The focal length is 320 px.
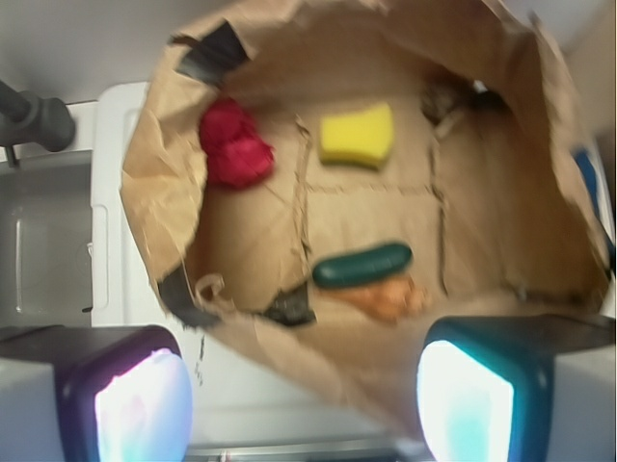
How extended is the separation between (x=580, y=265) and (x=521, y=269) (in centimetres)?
8.4

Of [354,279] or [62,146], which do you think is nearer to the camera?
[354,279]

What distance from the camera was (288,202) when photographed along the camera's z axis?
24.8cm

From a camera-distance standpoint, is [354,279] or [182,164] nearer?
[182,164]

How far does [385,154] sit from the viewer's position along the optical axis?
0.23 meters

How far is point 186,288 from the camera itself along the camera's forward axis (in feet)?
0.39

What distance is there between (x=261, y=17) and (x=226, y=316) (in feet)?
0.49

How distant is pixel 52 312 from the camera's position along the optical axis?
0.33 metres

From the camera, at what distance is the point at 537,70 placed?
6.17 inches

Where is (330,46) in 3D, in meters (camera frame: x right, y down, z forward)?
(0.027, -0.137, 0.224)

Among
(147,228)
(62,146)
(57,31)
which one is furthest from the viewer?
(62,146)

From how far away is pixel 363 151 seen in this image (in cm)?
22.7

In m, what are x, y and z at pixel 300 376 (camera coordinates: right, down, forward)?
(0.003, 0.054, 0.121)

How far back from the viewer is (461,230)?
244 millimetres

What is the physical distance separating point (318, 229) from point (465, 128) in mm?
146

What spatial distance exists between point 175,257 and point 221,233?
0.12 m

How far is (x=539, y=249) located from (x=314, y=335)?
0.555 ft

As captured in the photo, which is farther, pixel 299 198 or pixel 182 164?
pixel 299 198

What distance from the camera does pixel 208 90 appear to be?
0.15 meters

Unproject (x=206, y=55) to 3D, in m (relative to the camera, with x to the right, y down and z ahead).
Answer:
(-0.043, -0.090, 0.153)

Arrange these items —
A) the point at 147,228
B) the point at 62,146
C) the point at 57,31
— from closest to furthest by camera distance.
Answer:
the point at 147,228 < the point at 57,31 < the point at 62,146

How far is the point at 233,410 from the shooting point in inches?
9.25

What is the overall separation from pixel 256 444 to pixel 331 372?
0.529ft
